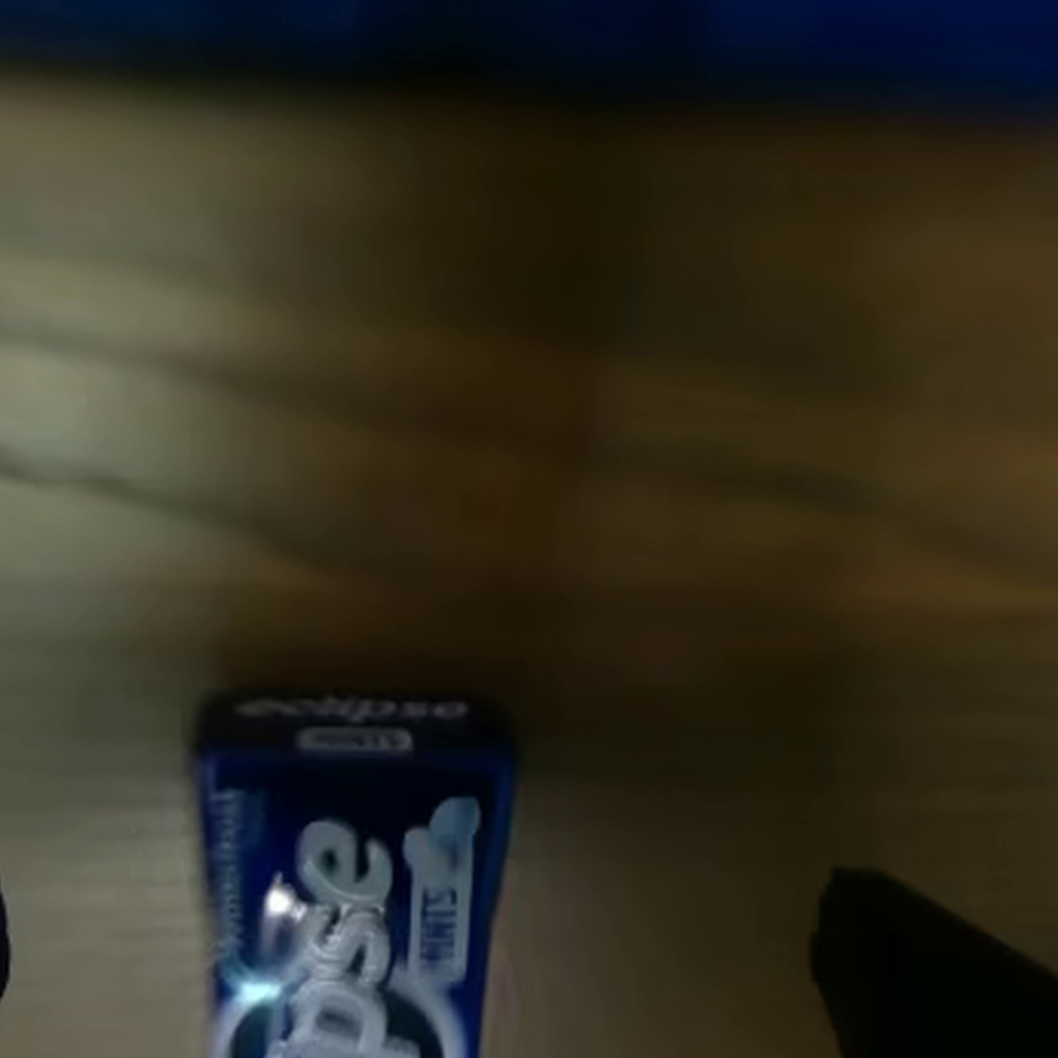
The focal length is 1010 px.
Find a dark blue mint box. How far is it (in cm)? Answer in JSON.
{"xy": [354, 780], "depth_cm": 12.9}
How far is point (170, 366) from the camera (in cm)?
14.0
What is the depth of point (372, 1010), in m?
0.130
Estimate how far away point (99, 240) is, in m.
0.137
